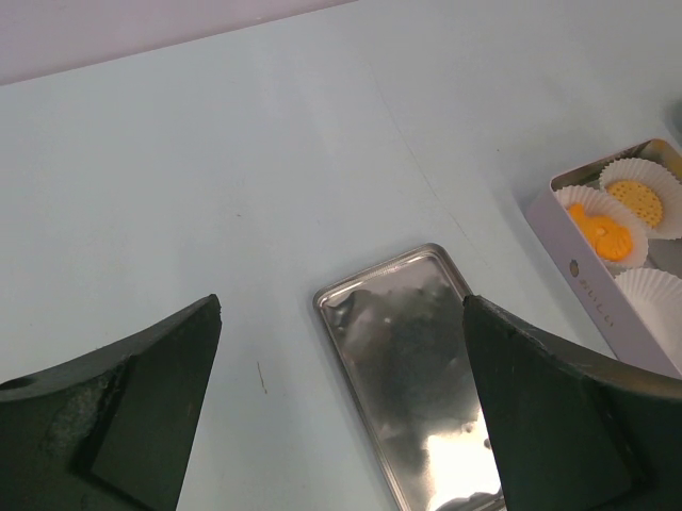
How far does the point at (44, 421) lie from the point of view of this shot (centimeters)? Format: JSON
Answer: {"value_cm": 6}
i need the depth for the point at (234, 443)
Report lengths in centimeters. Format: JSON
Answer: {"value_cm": 30}
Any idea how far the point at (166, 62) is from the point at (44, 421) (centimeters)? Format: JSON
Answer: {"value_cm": 47}
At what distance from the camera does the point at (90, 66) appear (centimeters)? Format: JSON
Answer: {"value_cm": 44}
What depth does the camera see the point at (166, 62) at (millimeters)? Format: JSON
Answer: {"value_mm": 445}
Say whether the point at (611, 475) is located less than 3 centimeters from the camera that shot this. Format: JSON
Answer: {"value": false}
